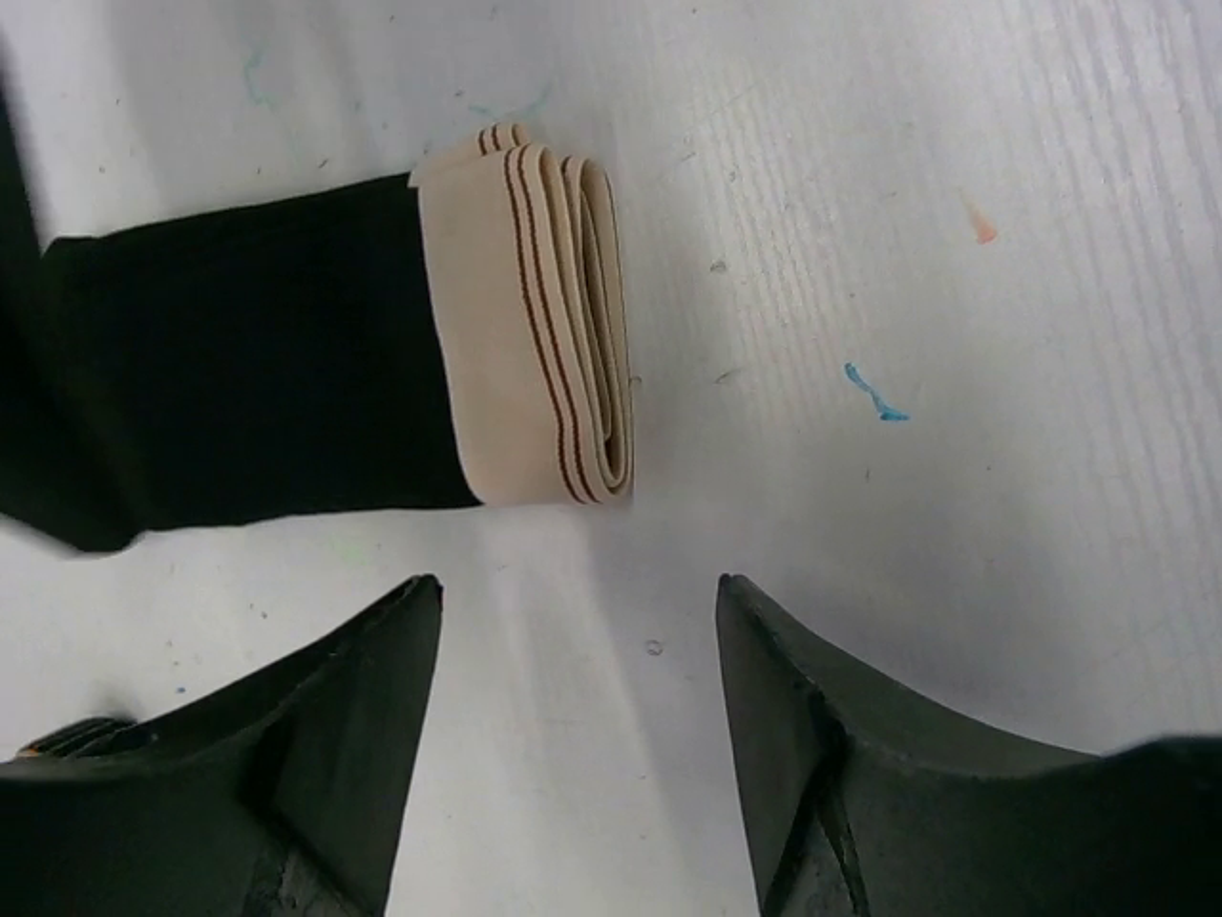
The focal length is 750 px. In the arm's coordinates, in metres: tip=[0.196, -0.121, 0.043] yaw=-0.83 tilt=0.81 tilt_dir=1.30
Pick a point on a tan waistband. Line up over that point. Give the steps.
Tan waistband: pixel (516, 218)
Spot straight below the gripper: (655, 546)
Gap right in the image ≈ -0.022 m
Gap up in the image ≈ 0.073 m
Image right, in the arm's axes = (cos(yaw), sin(yaw)) = (cos(-0.83), sin(-0.83)) = (0.675, -0.738)
Image up, in the arm's axes = (-sin(yaw), cos(yaw)) = (0.738, 0.675)
Move = gap right × image right + gap up × image up = -0.022 × (0.675, -0.738) + 0.073 × (0.738, 0.675) = (0.039, 0.066) m
Goal = tip + move = (0.196, -0.121) + (0.039, 0.066) = (0.235, -0.055) m
Length of the move = √(0.039² + 0.066²) = 0.077 m
Already lined up (within 0.02 m)? 0.077 ≥ 0.02, so no
